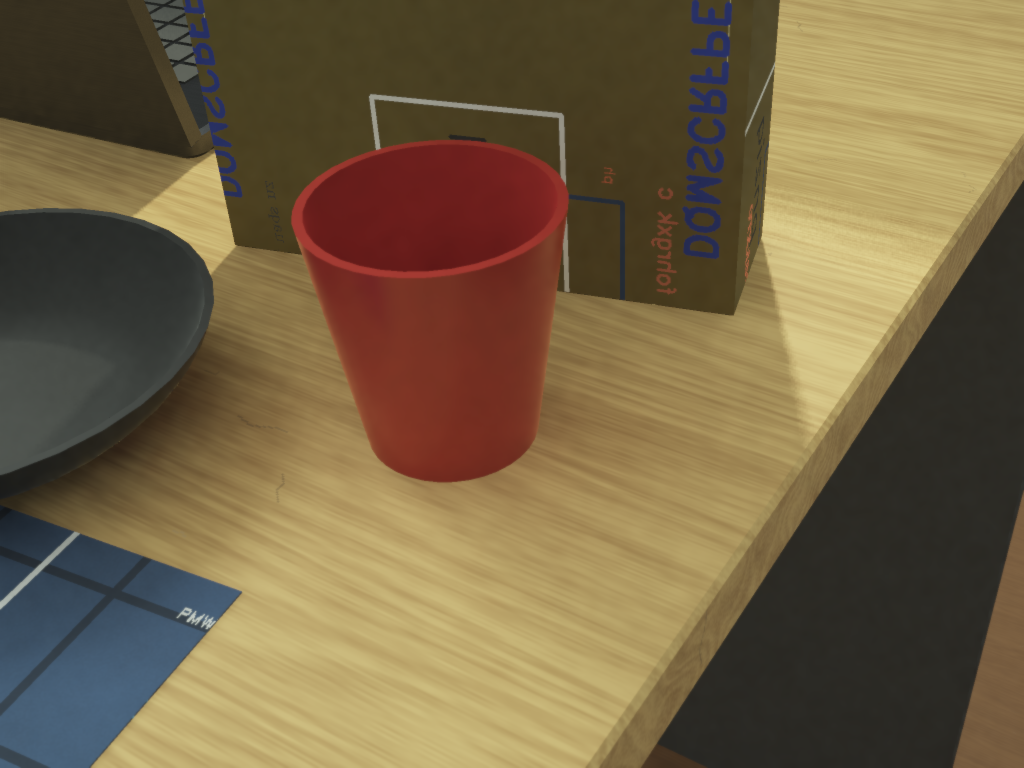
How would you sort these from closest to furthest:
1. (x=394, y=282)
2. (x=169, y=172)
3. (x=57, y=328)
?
1. (x=394, y=282)
2. (x=57, y=328)
3. (x=169, y=172)

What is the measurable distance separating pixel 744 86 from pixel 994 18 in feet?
1.02

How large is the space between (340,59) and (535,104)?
0.07 meters

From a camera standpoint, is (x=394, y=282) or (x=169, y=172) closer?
(x=394, y=282)

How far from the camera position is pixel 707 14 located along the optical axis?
1.243 feet

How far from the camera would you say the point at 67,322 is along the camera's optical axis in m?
0.45

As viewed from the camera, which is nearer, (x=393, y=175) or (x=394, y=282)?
(x=394, y=282)

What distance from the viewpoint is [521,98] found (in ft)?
1.36

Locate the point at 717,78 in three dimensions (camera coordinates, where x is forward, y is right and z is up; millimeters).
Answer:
(390, 63, 94)

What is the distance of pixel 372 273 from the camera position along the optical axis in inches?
12.80

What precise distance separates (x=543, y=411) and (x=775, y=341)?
3.35 inches

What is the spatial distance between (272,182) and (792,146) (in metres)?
0.22

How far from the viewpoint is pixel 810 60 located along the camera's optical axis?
606mm

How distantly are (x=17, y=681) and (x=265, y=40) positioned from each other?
8.90 inches

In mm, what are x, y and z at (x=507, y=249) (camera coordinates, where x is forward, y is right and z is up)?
(389, -1, 41)

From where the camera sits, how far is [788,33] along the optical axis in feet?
2.08

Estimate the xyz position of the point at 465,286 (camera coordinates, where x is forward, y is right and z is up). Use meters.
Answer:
(0.326, -0.012, 0.025)

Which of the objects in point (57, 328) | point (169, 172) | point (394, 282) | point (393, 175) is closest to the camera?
point (394, 282)

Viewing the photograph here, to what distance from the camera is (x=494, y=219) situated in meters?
0.39

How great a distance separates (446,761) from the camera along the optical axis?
0.30m

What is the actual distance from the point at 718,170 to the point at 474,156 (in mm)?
82

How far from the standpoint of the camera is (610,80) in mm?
402

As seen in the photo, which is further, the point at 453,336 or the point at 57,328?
the point at 57,328
